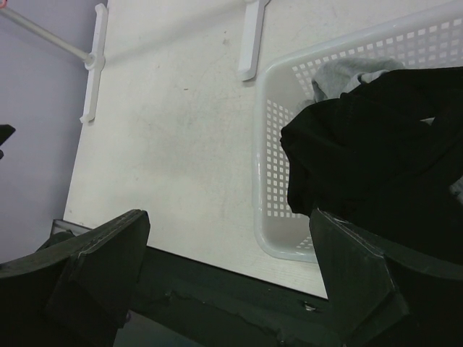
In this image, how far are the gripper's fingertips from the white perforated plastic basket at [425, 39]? 323 mm
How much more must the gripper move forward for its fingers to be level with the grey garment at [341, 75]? 224 mm
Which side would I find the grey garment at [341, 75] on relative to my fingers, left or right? right
